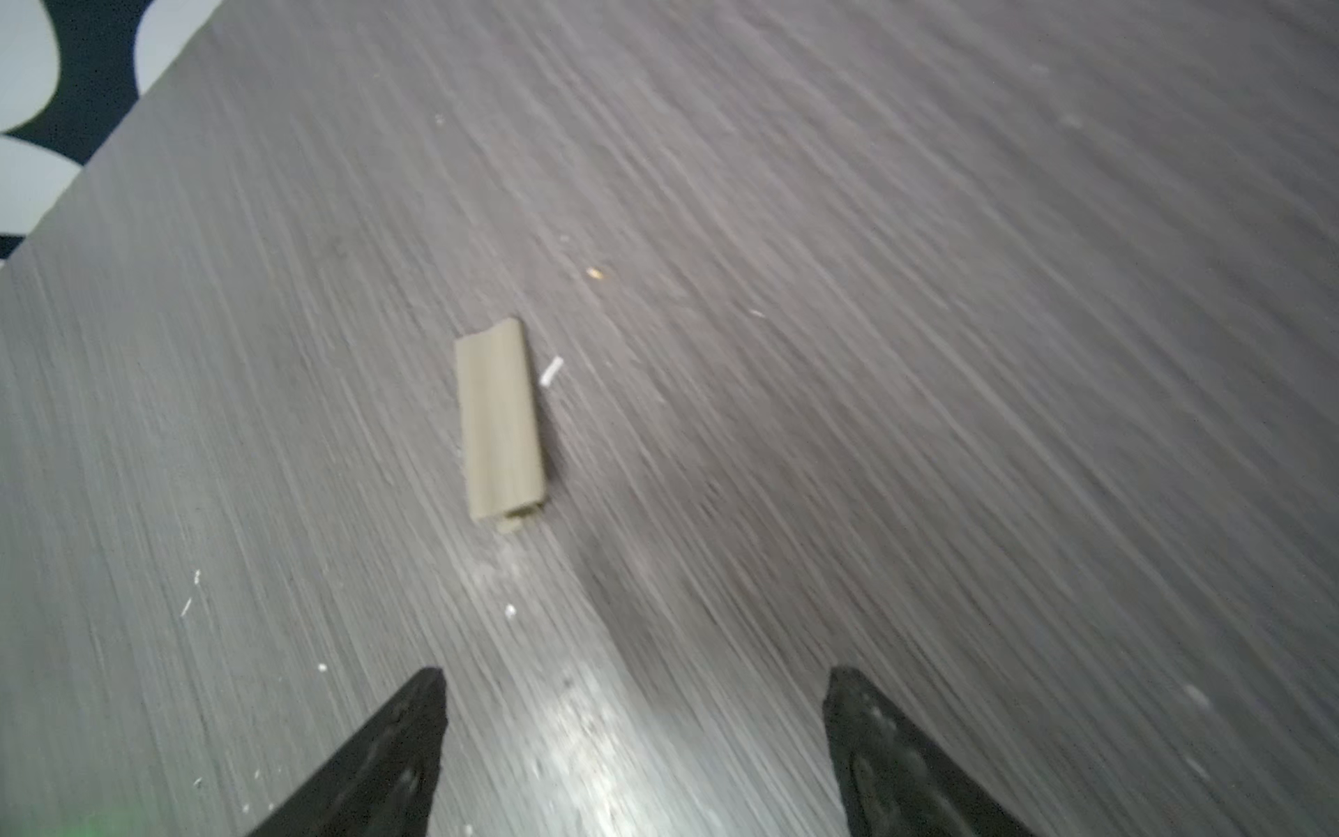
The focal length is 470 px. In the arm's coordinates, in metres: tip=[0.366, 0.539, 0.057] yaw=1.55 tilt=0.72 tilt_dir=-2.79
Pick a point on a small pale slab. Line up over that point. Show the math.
Small pale slab: at (499, 425)
Where the gripper would land: (671, 652)
Offset right in the image ≈ -0.051 m
Offset up in the image ≈ 0.059 m
Image right, in the arm's axes = (cos(yaw), sin(yaw)) = (cos(1.55), sin(1.55)) = (0.021, 1.000)
Image up, in the arm's axes = (-sin(yaw), cos(yaw)) = (-1.000, 0.021)
Move = offset right * image right + offset up * image up = -0.051 * (0.021, 1.000) + 0.059 * (-1.000, 0.021) = (-0.060, -0.050) m
Target = tip + move = (0.366, 0.539) + (-0.060, -0.050) = (0.306, 0.489) m
Length of the move = sqrt((-0.060)^2 + (-0.050)^2) = 0.078 m
Lined up before moving (within 0.02 m)? 0.078 >= 0.02, so no
